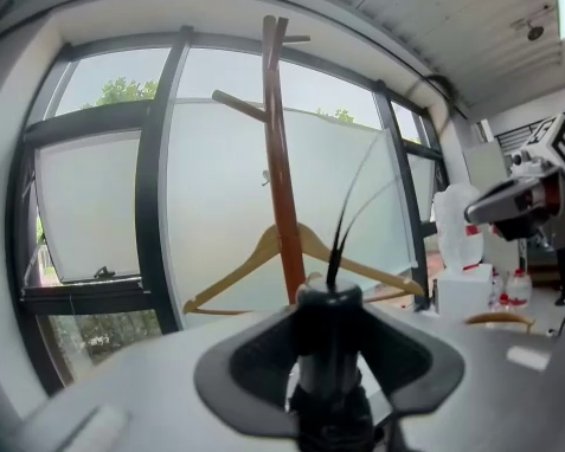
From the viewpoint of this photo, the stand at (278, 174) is 26 cm away.
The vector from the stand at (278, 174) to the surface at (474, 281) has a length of 104 cm.
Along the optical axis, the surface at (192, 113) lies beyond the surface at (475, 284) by 32 cm.
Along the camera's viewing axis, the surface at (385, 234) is 120 cm out.
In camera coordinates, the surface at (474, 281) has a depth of 55 cm.
